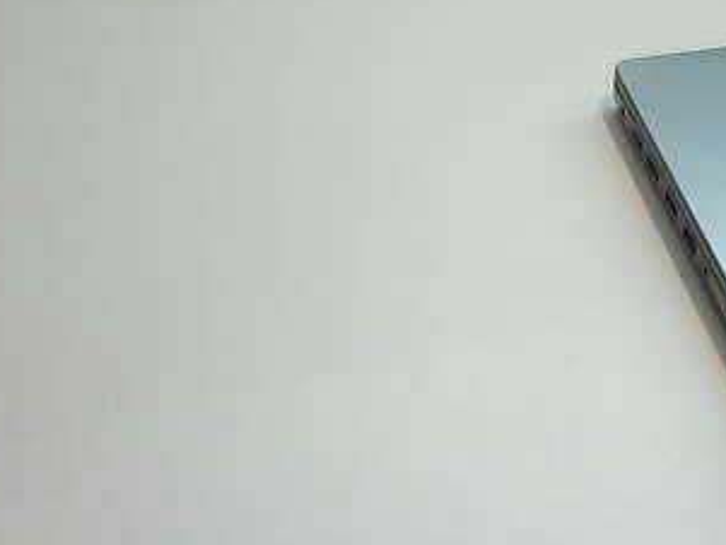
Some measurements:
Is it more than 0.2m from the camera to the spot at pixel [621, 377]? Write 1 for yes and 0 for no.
1
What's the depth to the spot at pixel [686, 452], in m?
About 0.332m.
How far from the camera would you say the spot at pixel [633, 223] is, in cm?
About 40.8cm.
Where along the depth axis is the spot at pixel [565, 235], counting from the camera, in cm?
About 40.5cm.
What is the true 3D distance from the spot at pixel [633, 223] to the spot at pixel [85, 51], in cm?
About 26.8cm.
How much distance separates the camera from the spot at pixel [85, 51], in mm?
About 521mm.
